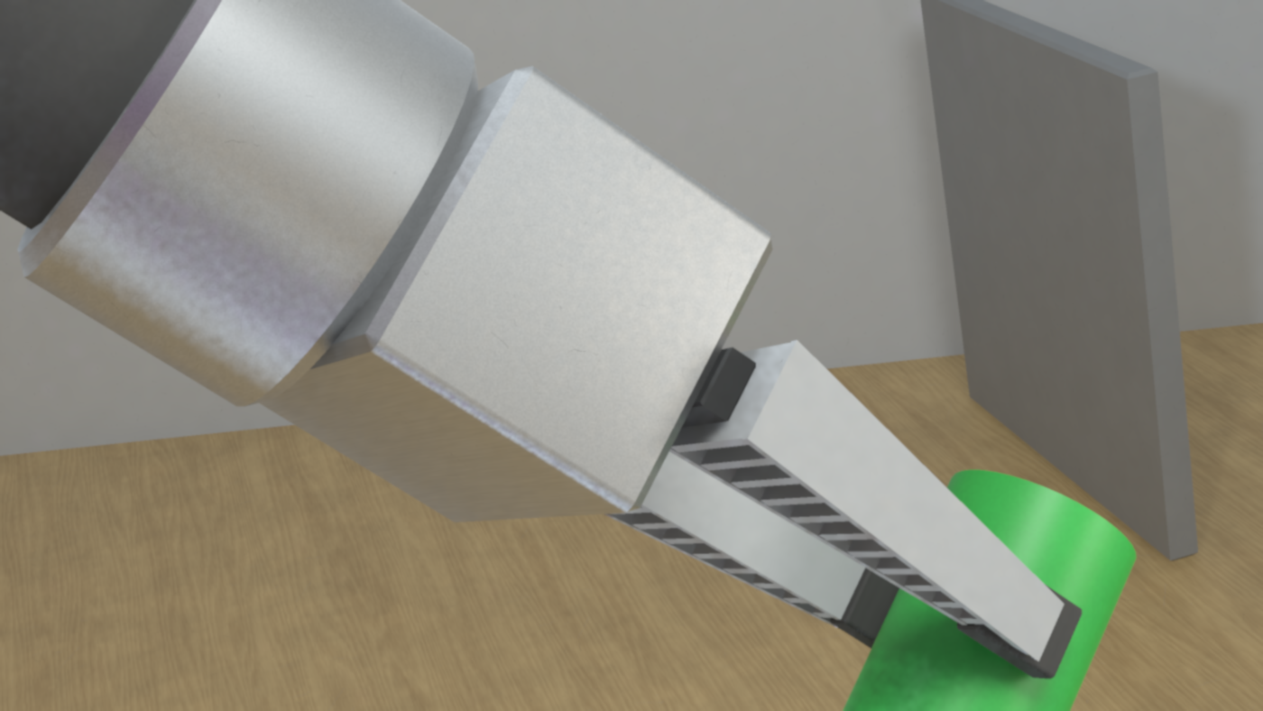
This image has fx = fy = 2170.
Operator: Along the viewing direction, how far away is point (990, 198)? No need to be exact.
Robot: ~2.32 meters.
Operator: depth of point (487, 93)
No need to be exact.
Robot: ~0.36 meters.
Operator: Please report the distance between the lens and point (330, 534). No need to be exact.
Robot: ~2.51 meters.
